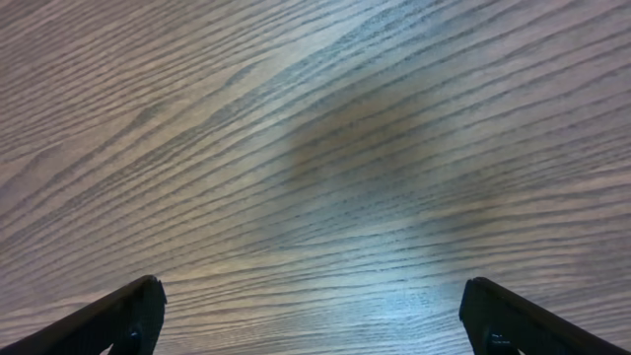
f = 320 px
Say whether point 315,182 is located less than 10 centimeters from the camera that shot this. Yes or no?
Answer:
no
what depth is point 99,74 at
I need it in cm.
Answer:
approximately 21.4 centimeters
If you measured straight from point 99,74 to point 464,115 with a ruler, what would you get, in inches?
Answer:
approximately 9.3 inches
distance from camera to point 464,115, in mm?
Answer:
approximately 181 millimeters
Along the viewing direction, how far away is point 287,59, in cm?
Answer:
approximately 19.0 centimeters
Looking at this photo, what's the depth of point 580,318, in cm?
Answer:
approximately 20.0 centimeters
